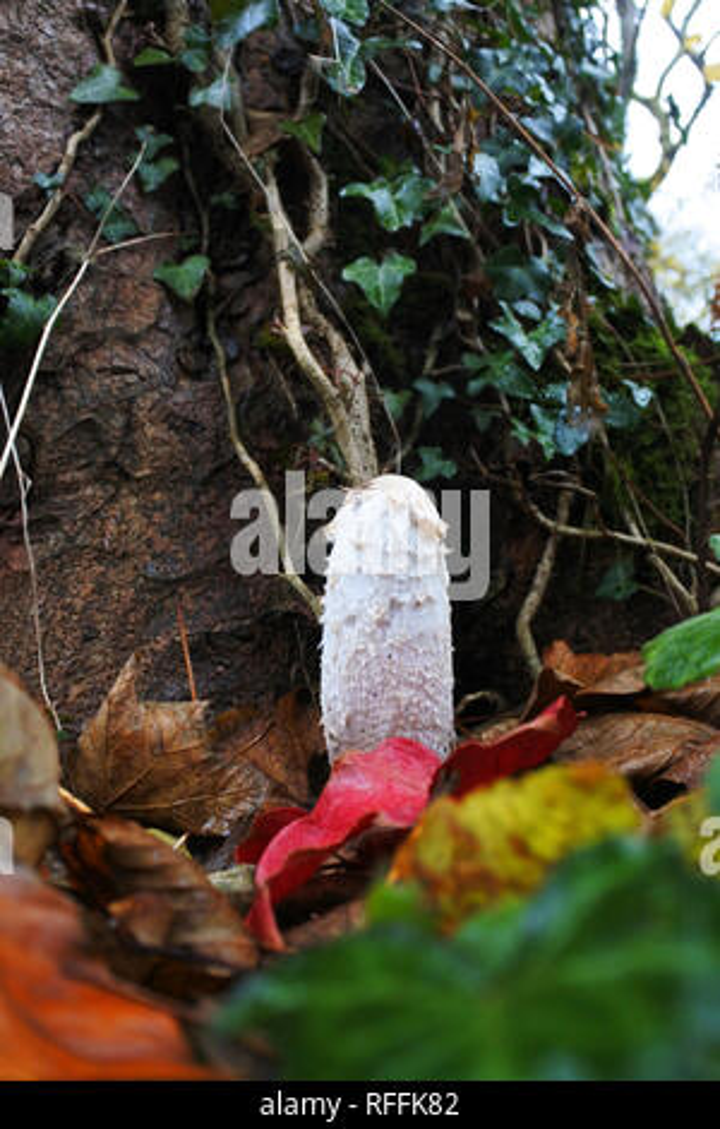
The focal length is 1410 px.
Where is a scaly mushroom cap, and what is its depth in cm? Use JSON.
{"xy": [387, 620], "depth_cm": 53.5}
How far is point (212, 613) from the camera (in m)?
0.64
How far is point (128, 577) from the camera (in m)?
0.62
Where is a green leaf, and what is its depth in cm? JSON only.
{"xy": [394, 198], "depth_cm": 65.9}
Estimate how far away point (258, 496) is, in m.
0.65
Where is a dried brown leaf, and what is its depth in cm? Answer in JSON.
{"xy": [188, 760], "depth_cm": 52.1}
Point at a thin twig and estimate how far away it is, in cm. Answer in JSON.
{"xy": [541, 587], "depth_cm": 67.8}
